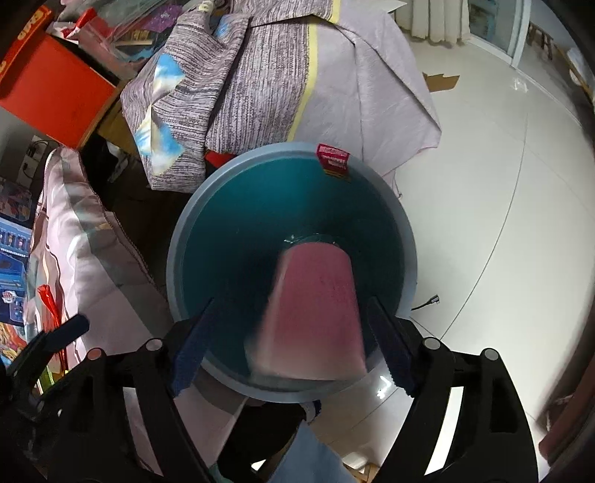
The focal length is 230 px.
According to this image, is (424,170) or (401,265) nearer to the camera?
(401,265)

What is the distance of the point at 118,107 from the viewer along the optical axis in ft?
1.140

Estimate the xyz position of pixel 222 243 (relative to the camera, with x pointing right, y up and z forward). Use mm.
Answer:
(-89, -5, 275)

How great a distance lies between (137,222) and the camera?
542mm

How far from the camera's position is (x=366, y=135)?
0.328 m

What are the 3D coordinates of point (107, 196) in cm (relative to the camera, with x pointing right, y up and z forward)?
(-53.1, 12.2, 48.1)

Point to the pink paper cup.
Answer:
(312, 316)

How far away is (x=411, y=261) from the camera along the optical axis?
15.0 cm

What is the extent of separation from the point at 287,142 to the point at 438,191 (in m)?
0.532

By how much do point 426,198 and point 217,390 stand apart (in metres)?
0.631

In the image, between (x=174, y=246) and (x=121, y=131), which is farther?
(x=121, y=131)

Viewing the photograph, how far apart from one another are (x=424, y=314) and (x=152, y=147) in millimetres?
640

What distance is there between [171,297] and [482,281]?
0.678 m

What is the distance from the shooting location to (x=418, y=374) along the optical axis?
0.198 ft

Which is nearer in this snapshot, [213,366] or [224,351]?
[213,366]

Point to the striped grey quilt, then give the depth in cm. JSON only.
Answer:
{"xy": [268, 82], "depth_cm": 20.2}

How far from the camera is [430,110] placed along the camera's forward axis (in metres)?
0.334

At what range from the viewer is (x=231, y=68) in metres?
0.195

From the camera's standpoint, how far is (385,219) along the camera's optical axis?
18.5cm
